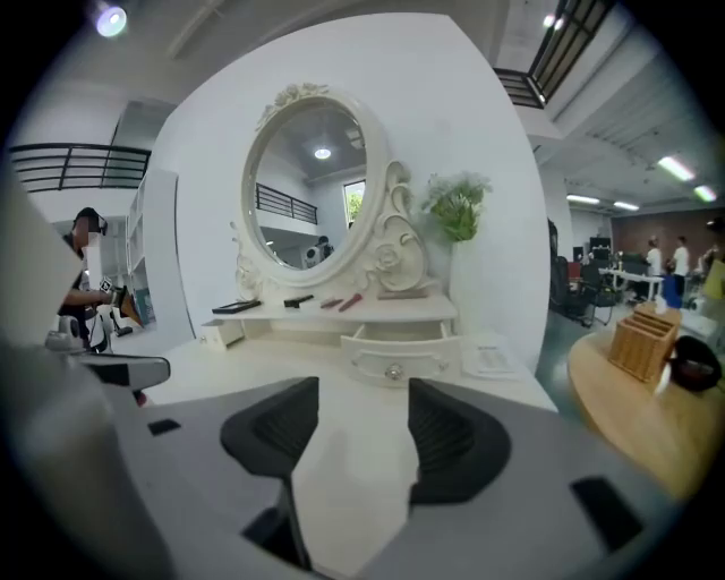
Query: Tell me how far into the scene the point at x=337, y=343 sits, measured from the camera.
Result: 399 mm
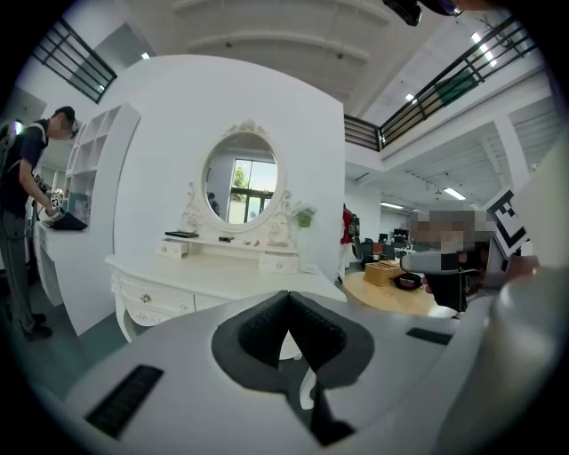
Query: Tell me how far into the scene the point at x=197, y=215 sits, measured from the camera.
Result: 716 mm
